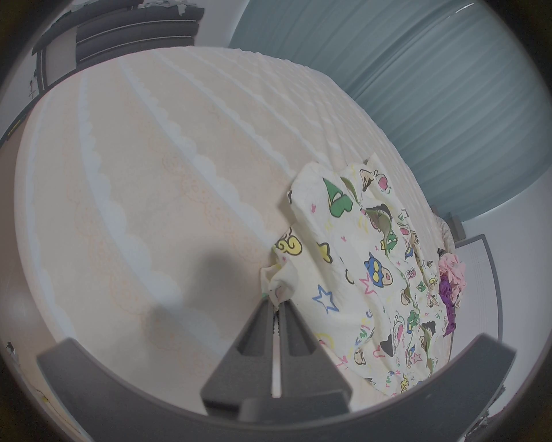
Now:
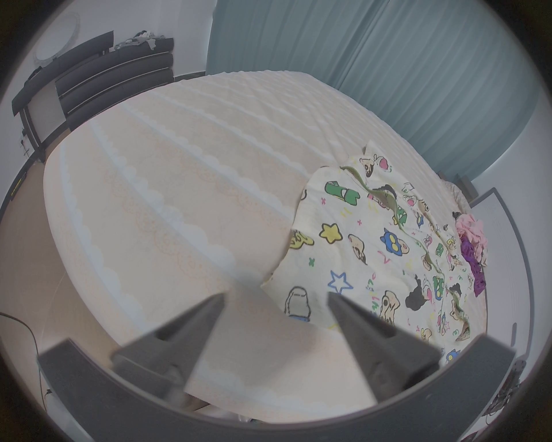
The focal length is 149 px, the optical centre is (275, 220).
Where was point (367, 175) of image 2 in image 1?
[363, 189]
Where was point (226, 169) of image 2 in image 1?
[184, 141]
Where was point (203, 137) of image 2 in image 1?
[177, 102]
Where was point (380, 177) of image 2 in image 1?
[376, 196]
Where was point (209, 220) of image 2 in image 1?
[137, 201]
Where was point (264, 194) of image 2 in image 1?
[220, 182]
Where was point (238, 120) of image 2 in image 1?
[228, 93]
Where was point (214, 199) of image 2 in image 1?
[153, 175]
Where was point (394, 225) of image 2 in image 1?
[380, 250]
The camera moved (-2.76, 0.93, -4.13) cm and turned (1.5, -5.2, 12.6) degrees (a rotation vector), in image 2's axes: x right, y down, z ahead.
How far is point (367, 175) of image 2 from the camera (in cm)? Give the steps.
In image 1: (363, 189)
Lens distortion: too large to triangulate
Depth by eye ≈ 25.5 cm
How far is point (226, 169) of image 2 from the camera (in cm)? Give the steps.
In image 1: (184, 141)
Lens distortion: too large to triangulate
Depth by eye ≈ 16.1 cm
